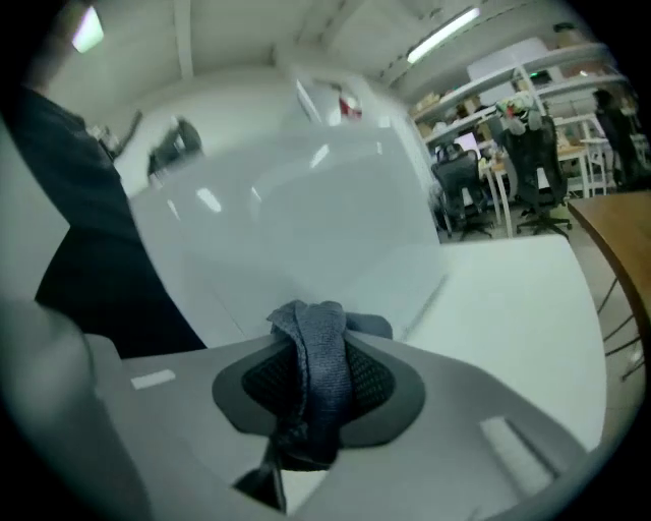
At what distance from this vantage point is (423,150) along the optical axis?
1556 millimetres

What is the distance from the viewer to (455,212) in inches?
47.52

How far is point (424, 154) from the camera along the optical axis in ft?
5.167

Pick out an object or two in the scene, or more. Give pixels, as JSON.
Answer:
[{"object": "cloth", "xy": [320, 371]}]

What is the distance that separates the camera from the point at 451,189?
112.9cm
